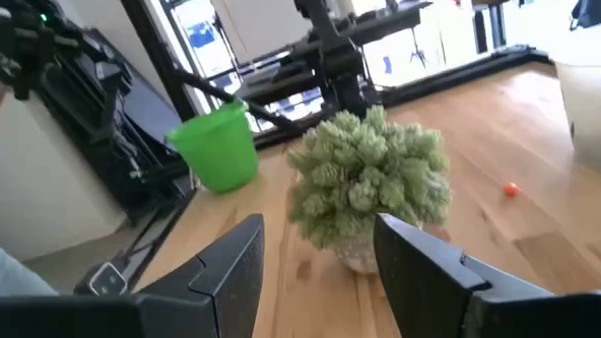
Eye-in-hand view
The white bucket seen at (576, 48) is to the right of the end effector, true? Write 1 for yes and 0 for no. 1
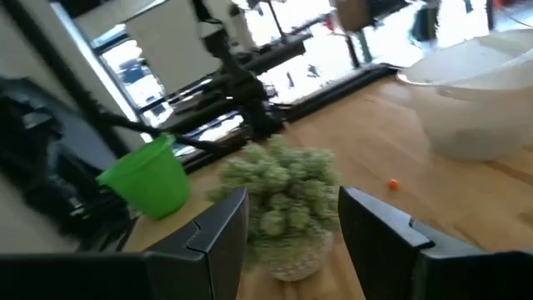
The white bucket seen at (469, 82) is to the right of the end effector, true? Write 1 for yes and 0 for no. 1
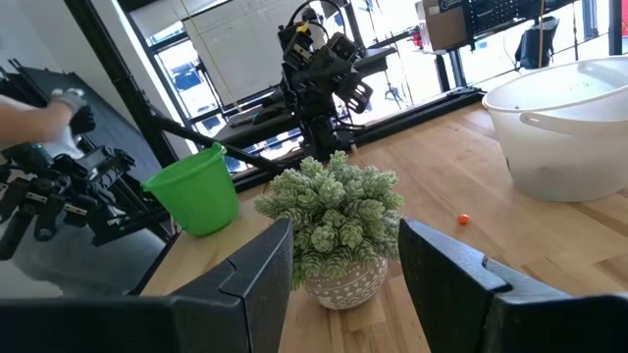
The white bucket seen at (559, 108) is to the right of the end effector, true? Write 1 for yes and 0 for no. 1
